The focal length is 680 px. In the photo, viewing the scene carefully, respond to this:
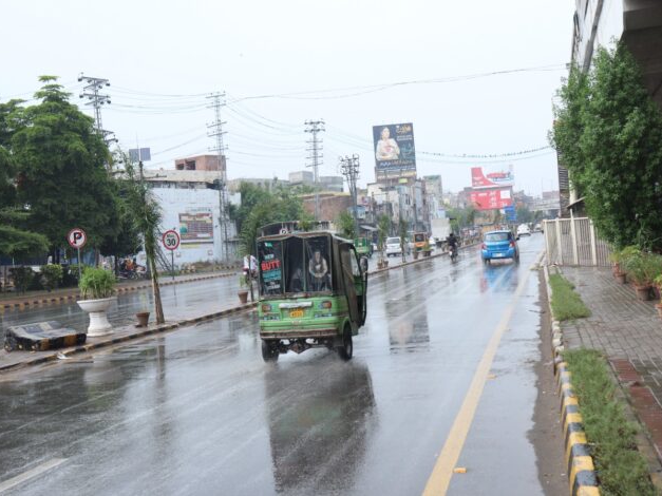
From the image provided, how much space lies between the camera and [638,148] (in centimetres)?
1541

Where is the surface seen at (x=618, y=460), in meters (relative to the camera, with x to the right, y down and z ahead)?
(2.08, 1.54, 4.90)

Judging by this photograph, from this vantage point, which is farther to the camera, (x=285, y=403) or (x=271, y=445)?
(x=285, y=403)

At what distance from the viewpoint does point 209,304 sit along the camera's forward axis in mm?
24561

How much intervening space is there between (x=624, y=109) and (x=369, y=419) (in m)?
11.4

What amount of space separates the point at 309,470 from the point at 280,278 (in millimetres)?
5838

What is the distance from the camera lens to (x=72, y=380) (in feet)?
37.0

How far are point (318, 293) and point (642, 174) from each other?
29.6 feet

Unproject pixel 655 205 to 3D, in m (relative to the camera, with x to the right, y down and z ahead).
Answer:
(7.76, -1.02, 16.19)

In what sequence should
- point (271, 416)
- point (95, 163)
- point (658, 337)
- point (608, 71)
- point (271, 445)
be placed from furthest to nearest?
point (95, 163), point (608, 71), point (658, 337), point (271, 416), point (271, 445)

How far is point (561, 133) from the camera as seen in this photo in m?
19.7

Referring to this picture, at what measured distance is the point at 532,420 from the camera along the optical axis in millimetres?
7018

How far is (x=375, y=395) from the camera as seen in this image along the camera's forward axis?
859 cm

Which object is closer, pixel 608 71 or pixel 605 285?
pixel 608 71

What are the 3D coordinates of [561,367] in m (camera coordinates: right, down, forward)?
(2.90, 1.51, 8.53)

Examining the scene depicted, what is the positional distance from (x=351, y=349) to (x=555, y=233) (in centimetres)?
2212

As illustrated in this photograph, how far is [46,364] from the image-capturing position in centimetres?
1347

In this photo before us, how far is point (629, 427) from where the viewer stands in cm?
555

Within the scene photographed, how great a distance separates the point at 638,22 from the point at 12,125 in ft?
129

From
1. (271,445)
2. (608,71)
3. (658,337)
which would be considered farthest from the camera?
(608,71)

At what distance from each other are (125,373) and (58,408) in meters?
2.55

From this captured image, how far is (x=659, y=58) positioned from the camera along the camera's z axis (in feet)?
55.7

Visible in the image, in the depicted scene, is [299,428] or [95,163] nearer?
[299,428]
